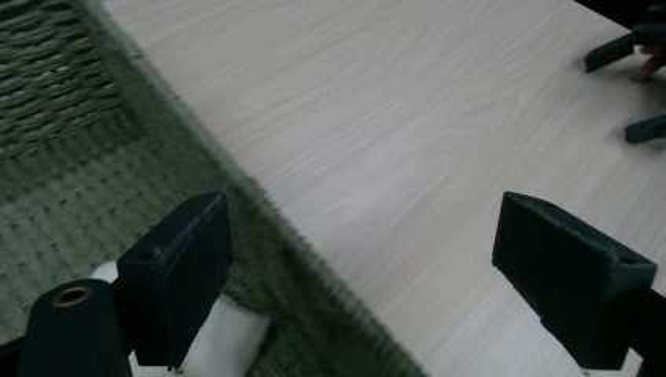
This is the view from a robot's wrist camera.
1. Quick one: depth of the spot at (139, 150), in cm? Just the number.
25.8
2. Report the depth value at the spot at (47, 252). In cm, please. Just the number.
21.6
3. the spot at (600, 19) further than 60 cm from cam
No.
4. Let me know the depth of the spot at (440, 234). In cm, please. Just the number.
24.9
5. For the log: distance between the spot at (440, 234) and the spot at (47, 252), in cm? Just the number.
26.4
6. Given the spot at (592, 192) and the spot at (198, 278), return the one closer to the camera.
spot at (198, 278)
